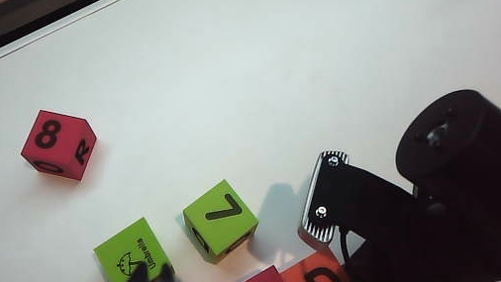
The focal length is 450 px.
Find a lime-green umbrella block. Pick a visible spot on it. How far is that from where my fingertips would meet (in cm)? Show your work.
Where the fingertips would meet: at (152, 281), depth: about 9.5 cm
Lime-green umbrella block: at (132, 253), depth: about 39.6 cm
Ahead = object depth - fingertip depth = 39.6 - 9.5 = 30.1 cm
Right of the fingertips: about -4.7 cm
Down from the fingertips: about 9.7 cm
Straight-line distance = sqrt(ahead^2 + right^2 + down^2) = sqrt(30.1^2 + (-4.7)^2 + 9.7^2) = 32.0 cm
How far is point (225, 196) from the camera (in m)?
0.417
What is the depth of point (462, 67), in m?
0.530
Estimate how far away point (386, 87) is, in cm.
52.2
